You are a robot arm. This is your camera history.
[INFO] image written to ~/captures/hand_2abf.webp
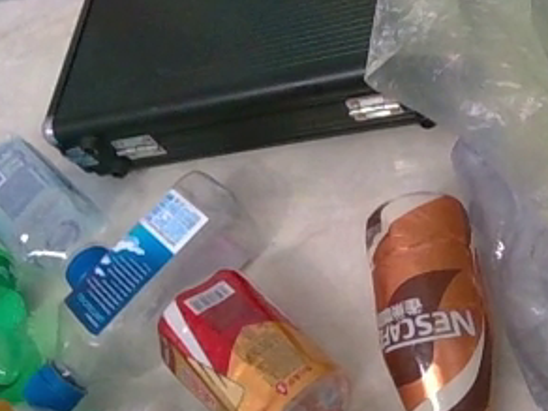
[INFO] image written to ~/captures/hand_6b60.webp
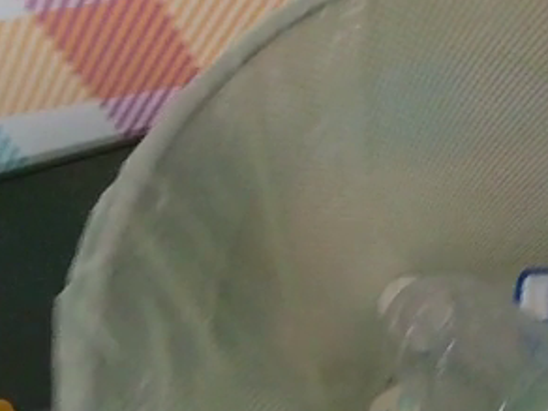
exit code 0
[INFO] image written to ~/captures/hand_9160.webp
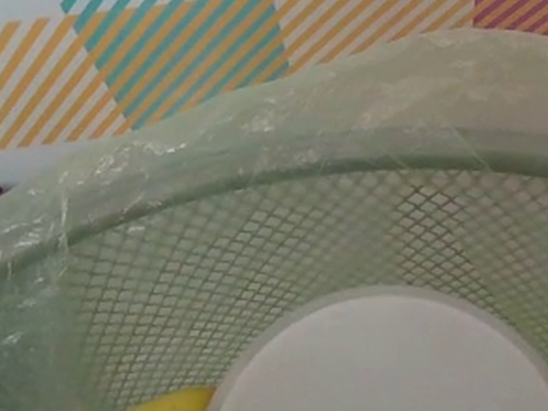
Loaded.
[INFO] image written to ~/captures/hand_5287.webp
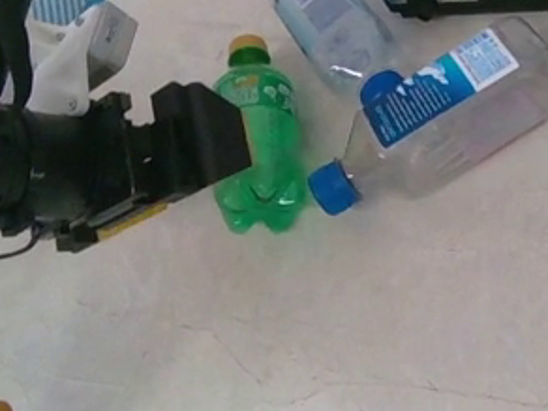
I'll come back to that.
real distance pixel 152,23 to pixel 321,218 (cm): 33.3
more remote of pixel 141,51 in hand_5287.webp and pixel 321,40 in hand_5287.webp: pixel 141,51 in hand_5287.webp
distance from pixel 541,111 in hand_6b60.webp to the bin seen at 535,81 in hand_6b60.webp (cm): 1.7
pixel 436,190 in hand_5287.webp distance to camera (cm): 44.6
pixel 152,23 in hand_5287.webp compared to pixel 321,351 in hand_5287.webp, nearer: pixel 321,351 in hand_5287.webp
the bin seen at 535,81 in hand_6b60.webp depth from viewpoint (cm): 29.4
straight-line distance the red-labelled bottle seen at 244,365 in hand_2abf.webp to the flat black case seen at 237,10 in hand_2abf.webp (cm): 24.3
